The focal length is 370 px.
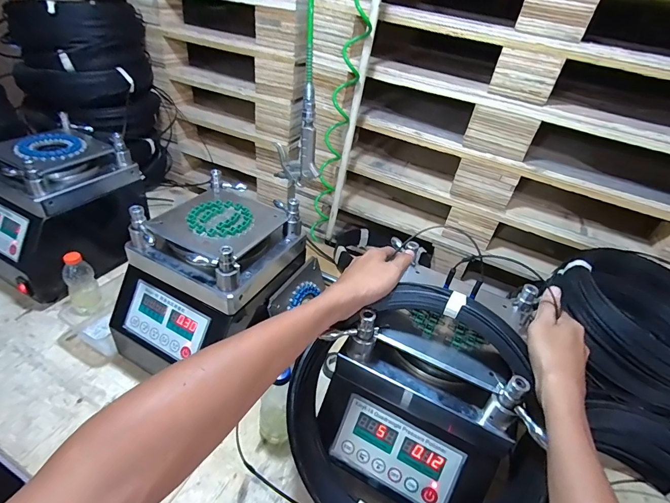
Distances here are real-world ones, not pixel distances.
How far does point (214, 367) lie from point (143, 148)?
1037mm

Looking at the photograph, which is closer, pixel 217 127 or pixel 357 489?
pixel 357 489

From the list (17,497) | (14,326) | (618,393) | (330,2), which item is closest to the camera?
(17,497)

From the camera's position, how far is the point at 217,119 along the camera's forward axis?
1.186 meters

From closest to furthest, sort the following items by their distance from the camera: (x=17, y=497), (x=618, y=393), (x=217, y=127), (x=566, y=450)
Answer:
(x=17, y=497) < (x=566, y=450) < (x=618, y=393) < (x=217, y=127)

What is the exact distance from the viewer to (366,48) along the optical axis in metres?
0.801

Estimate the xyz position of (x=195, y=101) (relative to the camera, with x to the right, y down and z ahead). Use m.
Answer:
(-0.499, -0.537, 1.307)

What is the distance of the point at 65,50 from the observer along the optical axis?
35.17 inches

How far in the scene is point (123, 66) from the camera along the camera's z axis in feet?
3.299

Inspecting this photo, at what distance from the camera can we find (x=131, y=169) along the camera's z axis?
2.688 ft

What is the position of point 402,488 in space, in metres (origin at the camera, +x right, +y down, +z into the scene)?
(0.085, 0.296, 0.457)

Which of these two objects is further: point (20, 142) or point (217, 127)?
point (217, 127)

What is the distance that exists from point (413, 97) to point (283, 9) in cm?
41.3

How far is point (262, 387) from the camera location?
325mm

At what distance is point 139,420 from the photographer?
9.67 inches

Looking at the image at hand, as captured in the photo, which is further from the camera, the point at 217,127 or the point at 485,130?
the point at 217,127

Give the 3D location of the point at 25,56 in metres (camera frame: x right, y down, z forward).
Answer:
(-0.807, -0.508, 0.953)

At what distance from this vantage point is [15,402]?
1.979ft

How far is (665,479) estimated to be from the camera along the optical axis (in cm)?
58.3

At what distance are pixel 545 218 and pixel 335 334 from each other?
0.701m

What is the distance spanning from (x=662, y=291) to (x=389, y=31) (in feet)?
3.800

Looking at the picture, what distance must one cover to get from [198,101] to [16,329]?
36.40 inches

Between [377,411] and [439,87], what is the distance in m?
0.700
